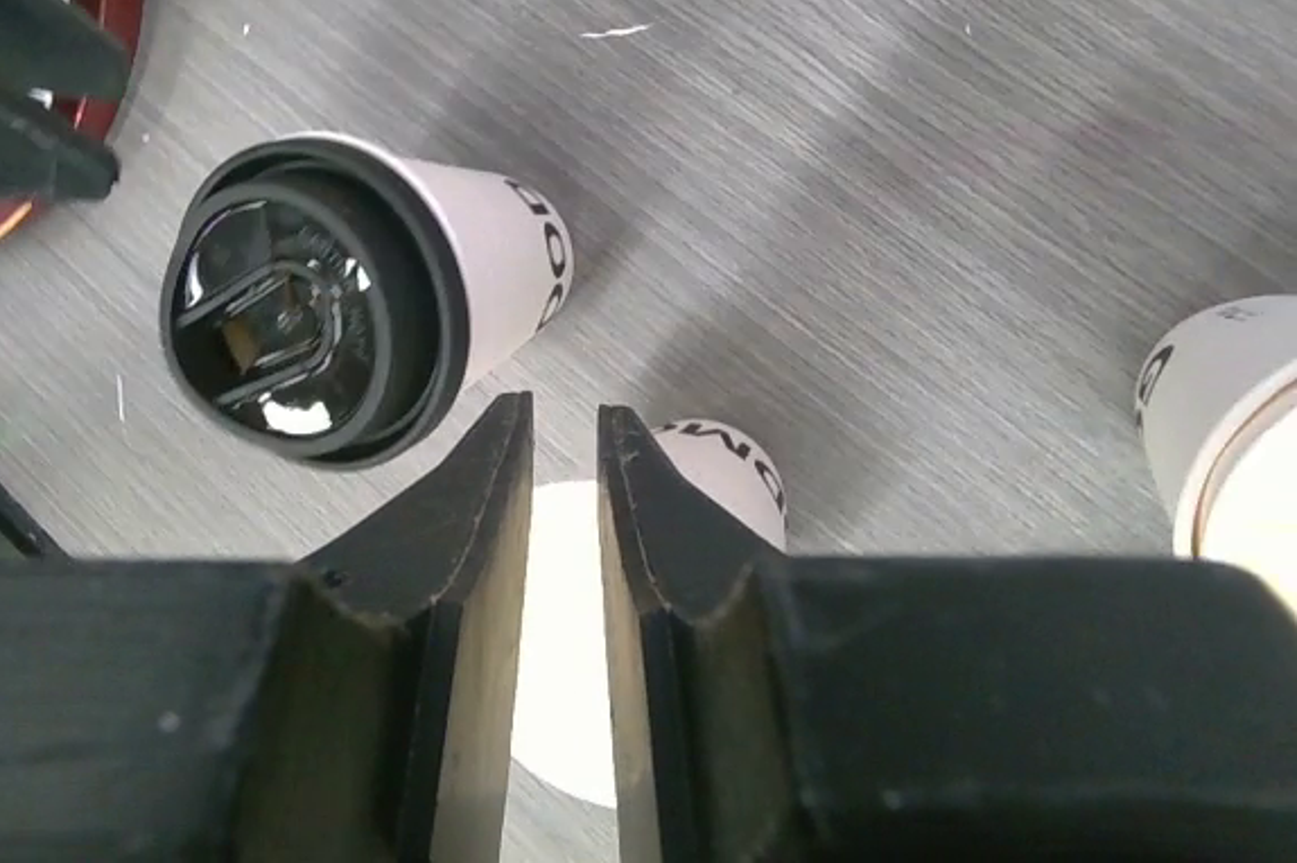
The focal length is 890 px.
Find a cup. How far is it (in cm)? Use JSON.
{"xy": [351, 281], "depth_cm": 21.3}
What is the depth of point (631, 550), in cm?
8.7
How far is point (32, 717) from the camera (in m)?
0.031
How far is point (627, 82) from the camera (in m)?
0.309
